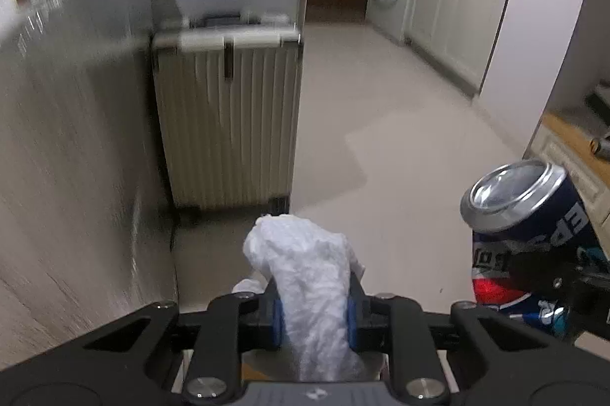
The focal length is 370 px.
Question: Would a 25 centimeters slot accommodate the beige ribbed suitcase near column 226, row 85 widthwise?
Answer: No

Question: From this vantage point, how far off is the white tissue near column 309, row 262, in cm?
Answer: Its depth is about 12 centimeters.

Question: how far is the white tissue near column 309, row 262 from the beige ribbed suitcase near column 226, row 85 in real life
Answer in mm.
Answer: Approximately 745 millimeters.

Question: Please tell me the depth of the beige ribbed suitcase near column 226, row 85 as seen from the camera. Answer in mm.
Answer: Estimated at 790 millimeters.

